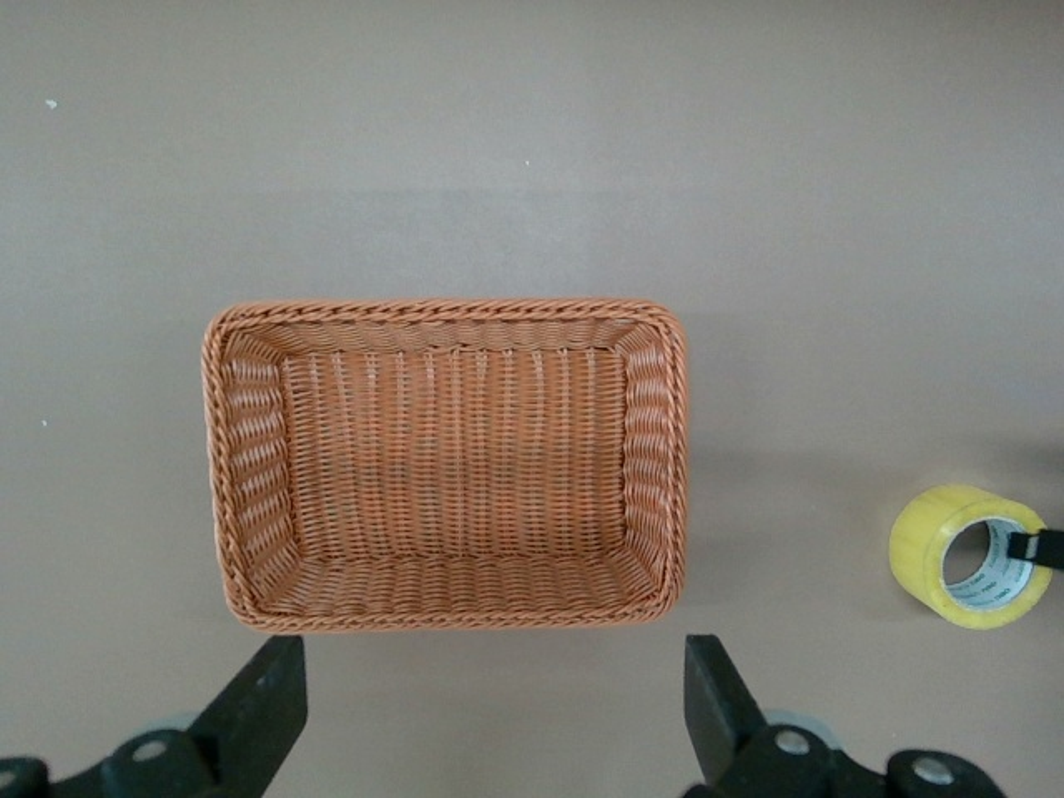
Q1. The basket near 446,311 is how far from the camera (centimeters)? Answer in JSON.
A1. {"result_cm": 44.2}

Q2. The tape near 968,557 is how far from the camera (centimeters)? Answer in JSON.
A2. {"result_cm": 56.0}

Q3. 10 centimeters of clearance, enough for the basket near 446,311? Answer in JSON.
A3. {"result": false}

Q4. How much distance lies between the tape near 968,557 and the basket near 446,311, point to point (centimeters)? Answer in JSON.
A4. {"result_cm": 49.7}

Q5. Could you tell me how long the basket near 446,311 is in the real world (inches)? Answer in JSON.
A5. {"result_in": 12.8}

